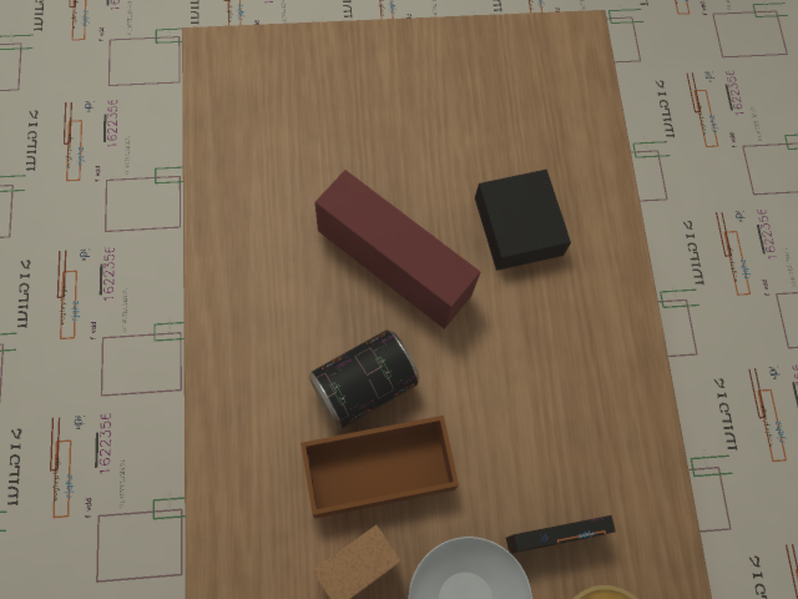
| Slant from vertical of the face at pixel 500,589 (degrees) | 46 deg |
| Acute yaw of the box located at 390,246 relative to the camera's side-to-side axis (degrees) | 39 deg |
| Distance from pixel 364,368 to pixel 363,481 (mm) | 135mm |
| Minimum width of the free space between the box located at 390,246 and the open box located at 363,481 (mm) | 116mm |
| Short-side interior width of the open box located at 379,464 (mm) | 70mm |
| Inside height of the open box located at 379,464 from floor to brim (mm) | 41mm |
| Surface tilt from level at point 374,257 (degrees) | 90 deg |
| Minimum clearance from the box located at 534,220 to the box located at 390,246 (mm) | 47mm |
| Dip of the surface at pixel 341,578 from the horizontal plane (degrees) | 0 deg |
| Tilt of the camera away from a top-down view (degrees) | 19 deg |
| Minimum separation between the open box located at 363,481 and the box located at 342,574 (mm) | 27mm |
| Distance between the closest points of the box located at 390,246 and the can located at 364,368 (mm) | 54mm |
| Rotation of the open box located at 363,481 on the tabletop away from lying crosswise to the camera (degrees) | 11 deg |
